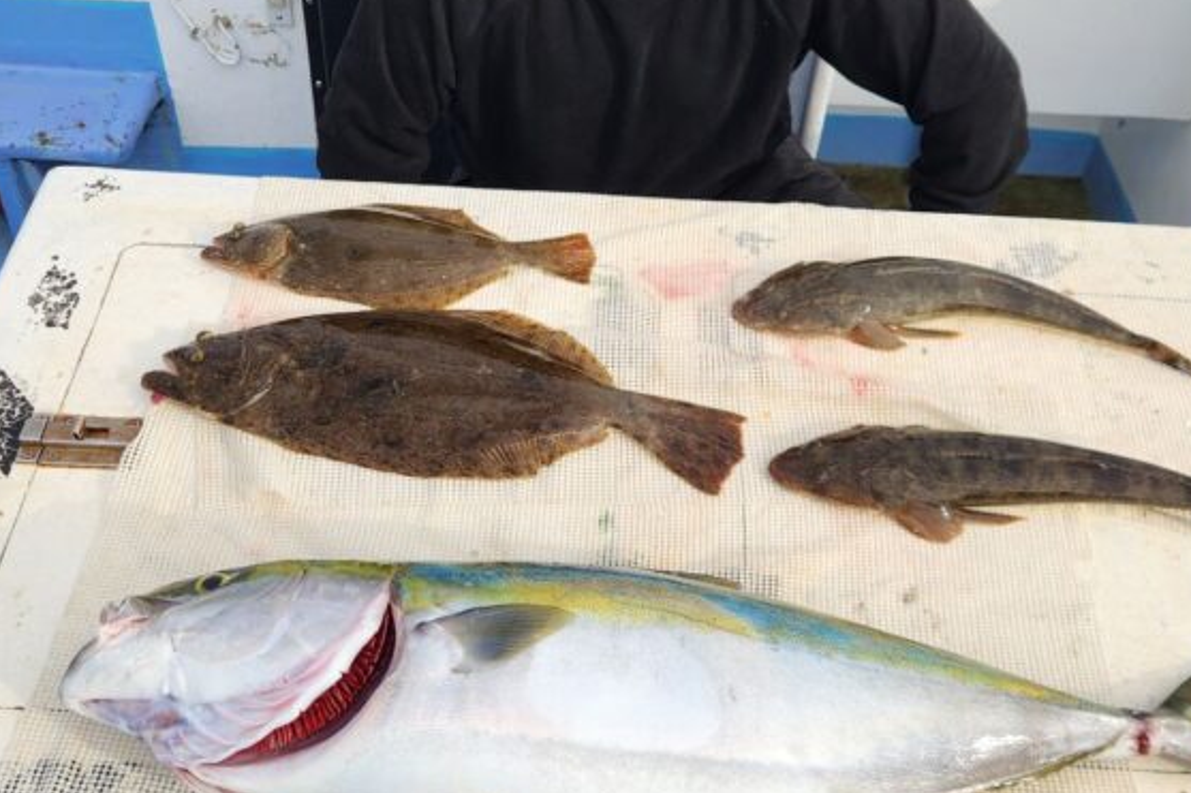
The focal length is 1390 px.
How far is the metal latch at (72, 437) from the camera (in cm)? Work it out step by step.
Edge pixels: (18, 437), (132, 443)
True size ≈ 9.3 cm
Apparent size = √((132 - 18)² + (443 - 437)²) = 114 px
Depth = focal length × true size / apparent size = 1390 × 9.3 / 114 = 113.4 cm
